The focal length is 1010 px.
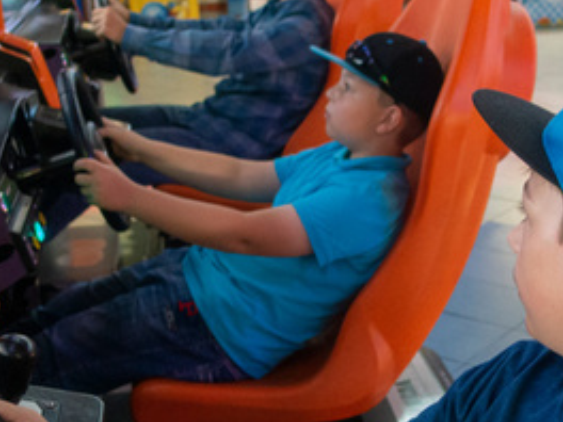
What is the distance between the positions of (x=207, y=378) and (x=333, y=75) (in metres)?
1.59

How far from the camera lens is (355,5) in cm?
339

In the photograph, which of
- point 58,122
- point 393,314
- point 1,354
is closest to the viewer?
point 1,354

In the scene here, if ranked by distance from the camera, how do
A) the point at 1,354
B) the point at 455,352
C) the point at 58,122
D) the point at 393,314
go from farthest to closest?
the point at 455,352 > the point at 58,122 > the point at 393,314 > the point at 1,354

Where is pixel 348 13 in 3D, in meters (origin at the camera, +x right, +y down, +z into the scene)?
(0.23, -0.64, 3.41)

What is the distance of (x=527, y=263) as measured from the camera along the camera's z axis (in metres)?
0.98

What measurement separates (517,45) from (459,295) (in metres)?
1.50

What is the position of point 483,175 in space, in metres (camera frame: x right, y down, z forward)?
(0.38, -0.06, 1.87)

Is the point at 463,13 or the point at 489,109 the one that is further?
the point at 463,13

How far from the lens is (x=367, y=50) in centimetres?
203

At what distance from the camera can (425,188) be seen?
1.92 metres

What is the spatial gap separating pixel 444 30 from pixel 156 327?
0.88 m

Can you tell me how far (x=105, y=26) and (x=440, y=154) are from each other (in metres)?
2.37

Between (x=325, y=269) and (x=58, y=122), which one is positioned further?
(x=58, y=122)

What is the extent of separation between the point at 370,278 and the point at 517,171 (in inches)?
129

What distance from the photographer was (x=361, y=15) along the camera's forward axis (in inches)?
132

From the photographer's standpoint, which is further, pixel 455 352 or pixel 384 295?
pixel 455 352

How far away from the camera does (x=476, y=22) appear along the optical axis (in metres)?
1.96

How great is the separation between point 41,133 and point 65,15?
5.94 ft

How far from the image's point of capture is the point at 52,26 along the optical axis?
4038 mm

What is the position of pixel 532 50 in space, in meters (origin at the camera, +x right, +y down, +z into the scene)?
(0.55, -0.35, 2.25)

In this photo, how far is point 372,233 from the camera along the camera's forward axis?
195cm

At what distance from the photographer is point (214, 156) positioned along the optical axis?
2604 millimetres
